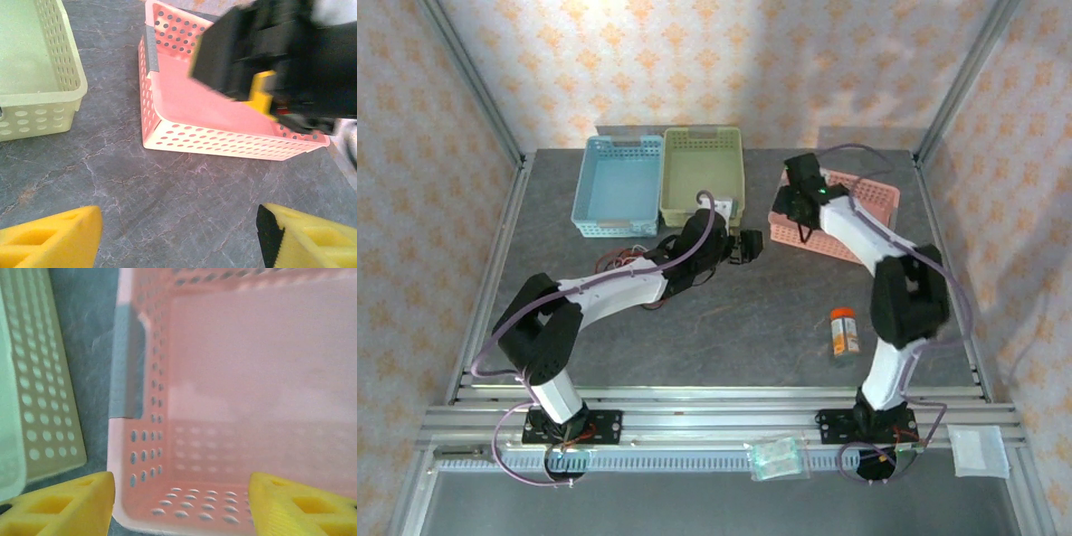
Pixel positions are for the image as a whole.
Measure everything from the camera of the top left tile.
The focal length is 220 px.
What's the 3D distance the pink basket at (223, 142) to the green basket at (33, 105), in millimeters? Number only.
212
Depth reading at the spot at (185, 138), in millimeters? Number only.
264
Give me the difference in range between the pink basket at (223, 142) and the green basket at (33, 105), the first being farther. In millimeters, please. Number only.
117
